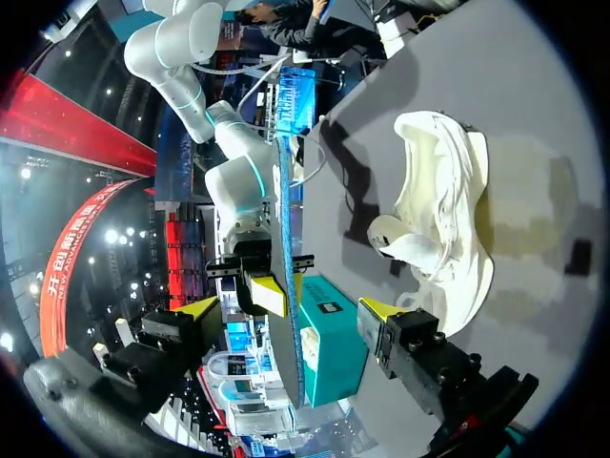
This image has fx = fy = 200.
Is it more than 20 centimetres from the camera to the spot at (237, 289)?
Answer: yes
i need the depth for the spot at (256, 357)
(Unit: cm)
Answer: Its depth is about 460.2 centimetres.
Say which is more distant from the camera: the spot at (307, 304) or the spot at (373, 204).
Answer: The spot at (307, 304) sits farther back.
Compute the depth of the spot at (455, 319) in camera coordinates. (Unit: cm)
Answer: Depth: 16.8 centimetres.
how much deeper in the frame is the spot at (186, 277) than the spot at (311, 356)
(Unit: cm)
Answer: Roughly 513.7 centimetres farther from the camera.
